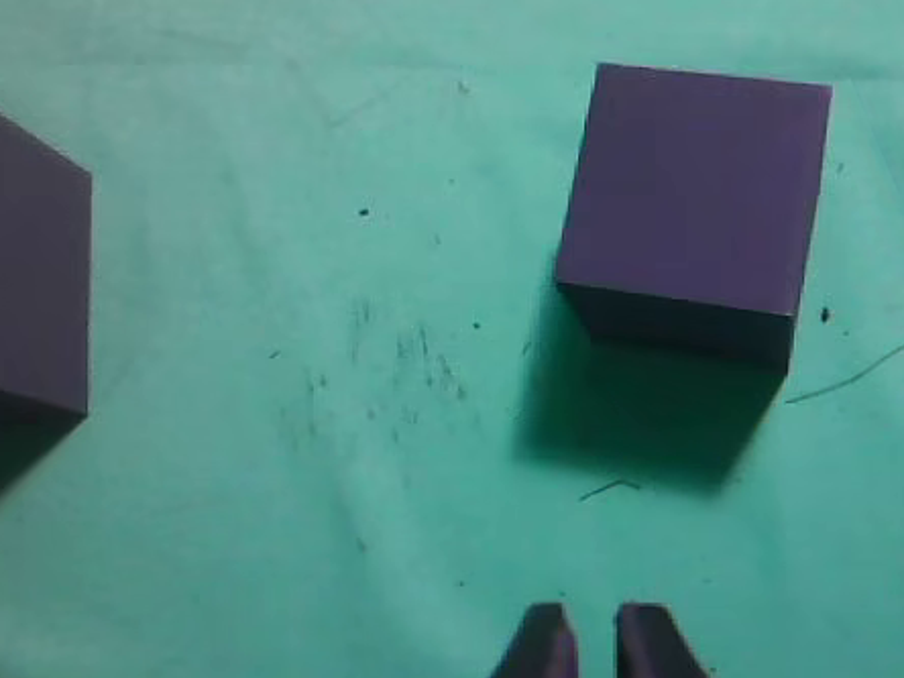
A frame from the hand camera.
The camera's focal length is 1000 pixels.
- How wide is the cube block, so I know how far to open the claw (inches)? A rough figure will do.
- 2 inches.
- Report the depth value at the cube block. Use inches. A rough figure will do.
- 9 inches.
